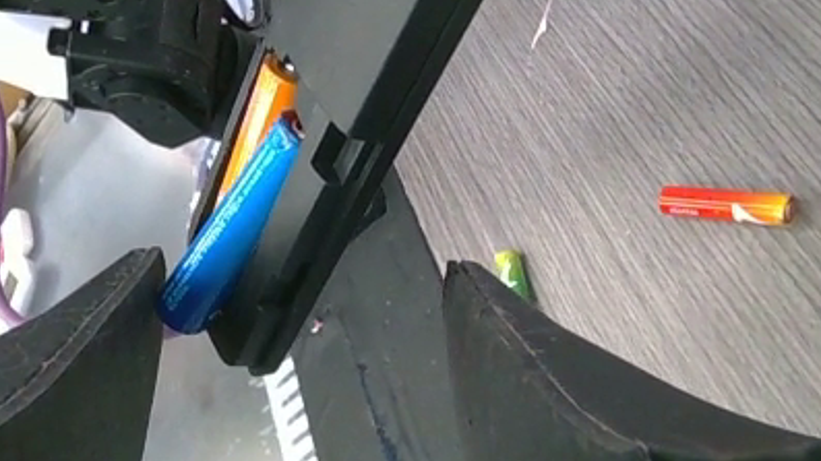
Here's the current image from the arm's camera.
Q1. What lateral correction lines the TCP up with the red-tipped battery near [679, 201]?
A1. Just about 12.8 centimetres to the right.

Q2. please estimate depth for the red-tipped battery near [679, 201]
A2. Approximately 27.9 centimetres.

